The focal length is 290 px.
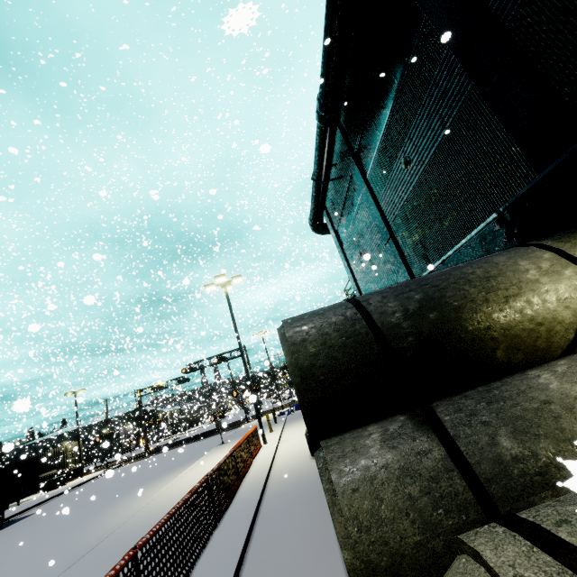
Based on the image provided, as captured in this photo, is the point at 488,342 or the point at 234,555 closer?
the point at 488,342

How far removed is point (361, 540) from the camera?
240 centimetres

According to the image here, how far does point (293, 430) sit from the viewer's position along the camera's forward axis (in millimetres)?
18312

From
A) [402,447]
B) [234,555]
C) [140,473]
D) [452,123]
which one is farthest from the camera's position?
[140,473]

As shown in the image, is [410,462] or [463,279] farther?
[463,279]

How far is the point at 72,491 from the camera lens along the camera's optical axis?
25406 mm

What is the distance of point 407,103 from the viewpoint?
32.4 feet

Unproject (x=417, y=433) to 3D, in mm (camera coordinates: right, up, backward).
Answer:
(1362, -1523, -3037)

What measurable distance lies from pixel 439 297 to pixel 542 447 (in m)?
2.01

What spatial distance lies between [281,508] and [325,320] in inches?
225

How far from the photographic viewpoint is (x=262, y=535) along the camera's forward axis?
237 inches

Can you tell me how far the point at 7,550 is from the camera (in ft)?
40.7

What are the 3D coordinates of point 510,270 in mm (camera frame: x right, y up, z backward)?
(3292, 260, -4273)

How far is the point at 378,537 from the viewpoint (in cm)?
239

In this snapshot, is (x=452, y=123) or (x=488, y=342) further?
(x=452, y=123)

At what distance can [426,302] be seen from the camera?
413cm

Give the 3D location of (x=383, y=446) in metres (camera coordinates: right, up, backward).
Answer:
(0.99, -1.64, -2.99)

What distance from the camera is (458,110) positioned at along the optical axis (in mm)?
7918

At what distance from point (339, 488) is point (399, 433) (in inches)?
34.7

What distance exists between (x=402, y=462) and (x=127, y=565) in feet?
13.0

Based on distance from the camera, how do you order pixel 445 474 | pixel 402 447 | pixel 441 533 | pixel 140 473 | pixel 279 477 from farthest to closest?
pixel 140 473
pixel 279 477
pixel 402 447
pixel 445 474
pixel 441 533

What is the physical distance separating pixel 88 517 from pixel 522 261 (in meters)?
19.5

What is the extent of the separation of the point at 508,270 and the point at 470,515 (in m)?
3.37
